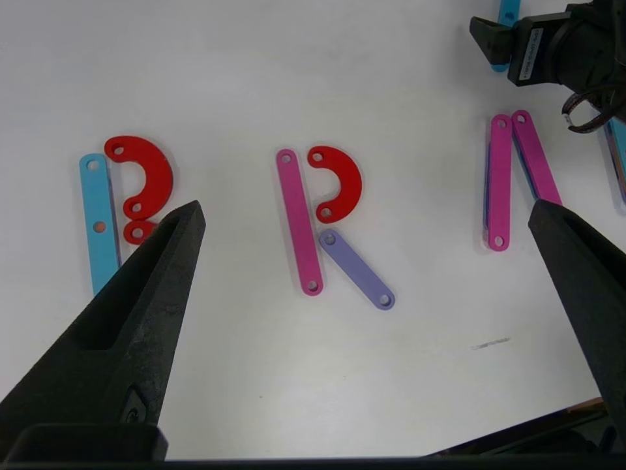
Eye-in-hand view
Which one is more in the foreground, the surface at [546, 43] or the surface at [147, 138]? The surface at [546, 43].
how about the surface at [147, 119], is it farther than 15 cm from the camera Yes.
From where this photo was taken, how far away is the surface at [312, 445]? Roughly 34.5 cm.
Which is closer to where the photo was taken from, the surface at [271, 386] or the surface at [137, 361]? The surface at [137, 361].
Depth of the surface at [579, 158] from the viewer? Roughly 40.2 cm.
